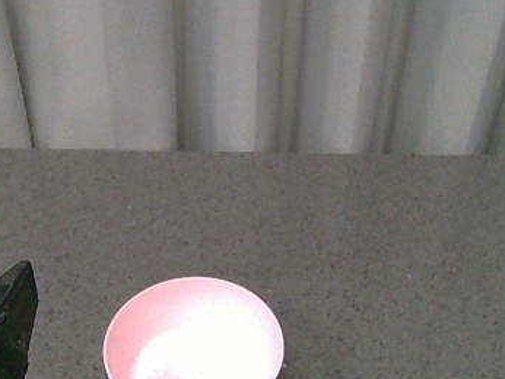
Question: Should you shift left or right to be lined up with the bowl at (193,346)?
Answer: Left.

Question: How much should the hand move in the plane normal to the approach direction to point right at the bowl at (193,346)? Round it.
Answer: 0.03 meters to the left / 0.29 meters down.

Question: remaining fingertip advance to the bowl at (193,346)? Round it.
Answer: Approximately 0.23 meters.

